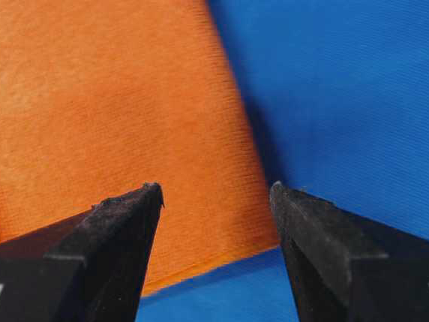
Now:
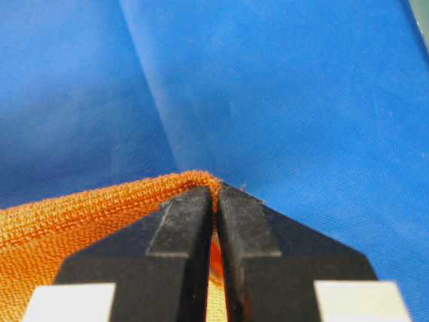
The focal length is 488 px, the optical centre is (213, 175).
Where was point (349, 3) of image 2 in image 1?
out of view
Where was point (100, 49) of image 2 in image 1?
out of view
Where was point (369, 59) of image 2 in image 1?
out of view
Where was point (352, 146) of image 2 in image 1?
out of view
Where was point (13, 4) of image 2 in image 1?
out of view
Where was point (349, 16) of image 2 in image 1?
out of view
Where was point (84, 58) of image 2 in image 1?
out of view
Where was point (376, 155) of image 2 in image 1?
out of view
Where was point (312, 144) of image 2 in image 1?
out of view
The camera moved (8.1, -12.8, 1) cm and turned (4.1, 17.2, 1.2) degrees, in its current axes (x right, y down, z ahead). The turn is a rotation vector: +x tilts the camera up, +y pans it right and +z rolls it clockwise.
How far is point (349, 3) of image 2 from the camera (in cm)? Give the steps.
Same point in image 1: out of view, so can't triangulate
Estimated depth: about 30.0 cm
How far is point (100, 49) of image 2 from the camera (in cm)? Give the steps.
Same point in image 1: out of view, so can't triangulate
Estimated depth: about 27.0 cm
